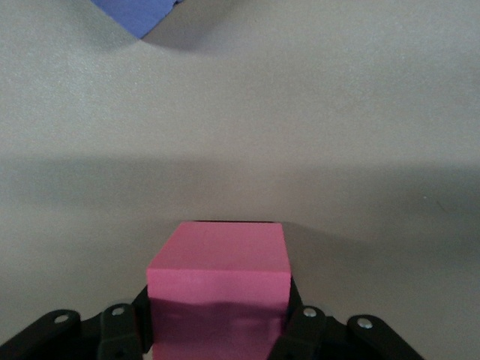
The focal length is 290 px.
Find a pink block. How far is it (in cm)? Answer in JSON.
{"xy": [219, 275], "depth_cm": 11.6}
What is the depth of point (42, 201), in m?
0.185
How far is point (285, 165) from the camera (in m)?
0.174
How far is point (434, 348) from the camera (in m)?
0.192
